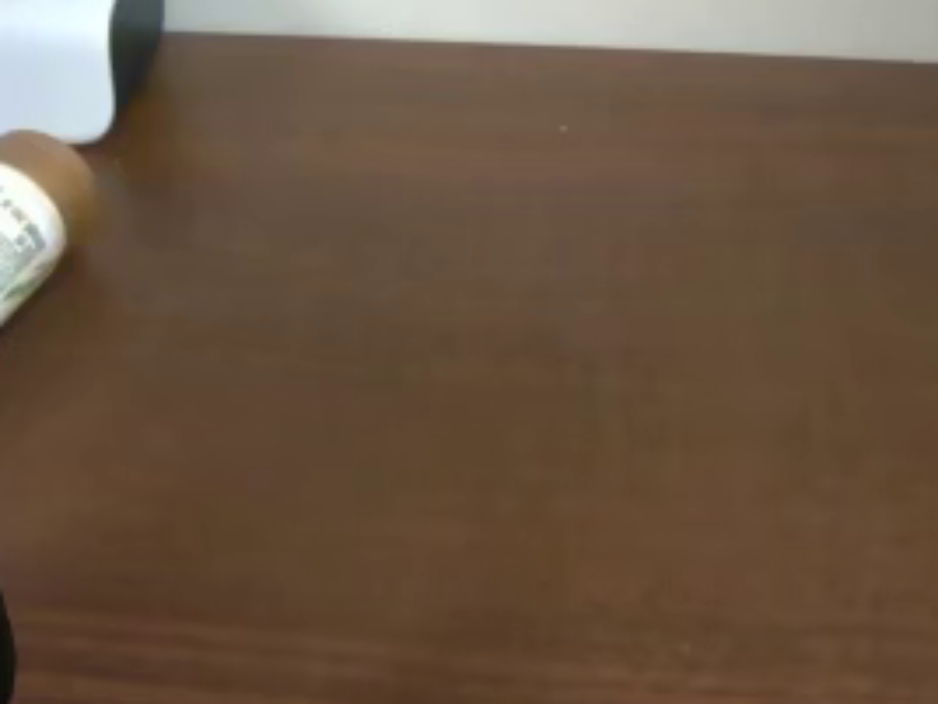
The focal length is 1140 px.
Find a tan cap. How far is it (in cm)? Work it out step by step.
Location: (22, 148)
Opposite edges: (4, 133), (93, 218)
Span in the image = √((93 - 4)² + (218 - 133)²) = 123 px
Real span ≈ 4.5 cm
Depth = focal length × real span / span in the image = 1140 × 4.5 / 123 = 41.7 cm
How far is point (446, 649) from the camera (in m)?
0.286
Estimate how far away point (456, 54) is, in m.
0.614
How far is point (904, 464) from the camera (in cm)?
35.0
